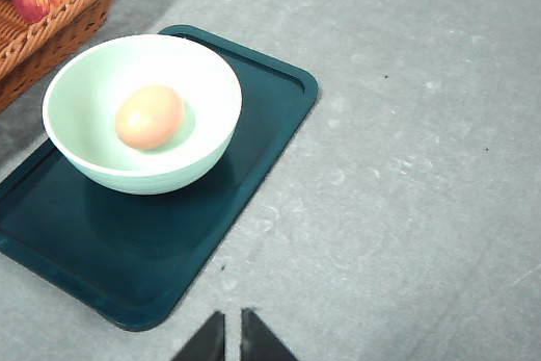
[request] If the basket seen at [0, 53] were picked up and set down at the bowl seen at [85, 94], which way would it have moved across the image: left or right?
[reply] Right.
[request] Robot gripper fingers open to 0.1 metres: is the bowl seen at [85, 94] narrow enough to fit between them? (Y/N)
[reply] N.
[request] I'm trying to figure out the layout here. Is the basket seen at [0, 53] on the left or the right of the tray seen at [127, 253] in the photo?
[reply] Left.
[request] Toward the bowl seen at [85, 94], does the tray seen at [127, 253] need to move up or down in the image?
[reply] Up.
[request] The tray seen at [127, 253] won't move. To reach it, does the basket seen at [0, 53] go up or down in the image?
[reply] Down.
